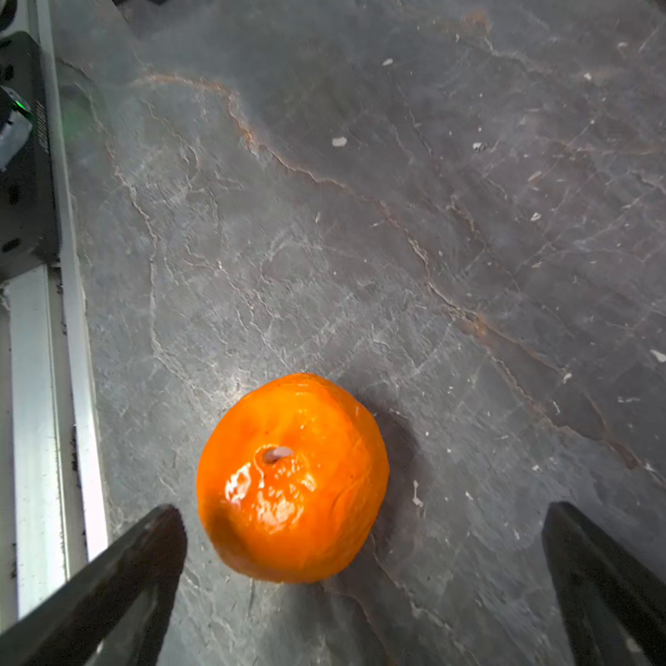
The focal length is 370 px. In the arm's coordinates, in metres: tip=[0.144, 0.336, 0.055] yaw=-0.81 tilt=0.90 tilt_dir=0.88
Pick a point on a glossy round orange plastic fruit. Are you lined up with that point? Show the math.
Glossy round orange plastic fruit: at (293, 463)
Spot straight below the gripper: (366, 526)
Error right in the picture ≈ -0.019 m
Error up in the picture ≈ 0.015 m
Picture right, in the arm's axes = (cos(yaw), sin(yaw)) = (cos(-0.81), sin(-0.81)) = (0.689, -0.724)
Picture up, in the arm's axes = (-sin(yaw), cos(yaw)) = (0.724, 0.689)
Move = error right × picture right + error up × picture up = -0.019 × (0.689, -0.724) + 0.015 × (0.724, 0.689) = (-0.002, 0.024) m
New position = tip + move = (0.144, 0.336) + (-0.002, 0.024) = (0.142, 0.360) m
Distance to move = √((-0.002)² + 0.024²) = 0.024 m
Lined up (within 0.02 m)? 0.024 ≥ 0.02, so no
